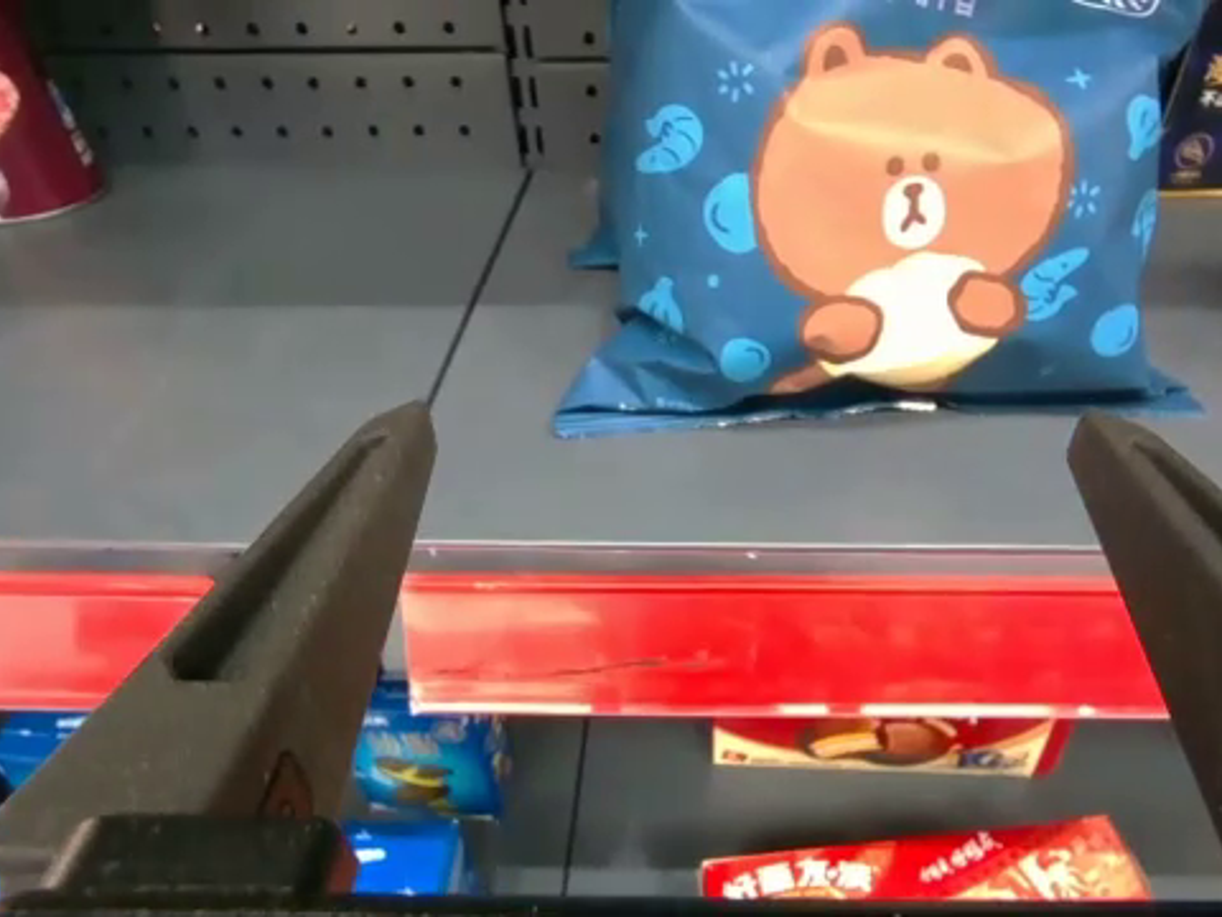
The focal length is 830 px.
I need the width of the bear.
About 3.7 in.
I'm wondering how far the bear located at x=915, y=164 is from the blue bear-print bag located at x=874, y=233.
They're about 0.9 in apart.
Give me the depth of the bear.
Around 10.2 in.
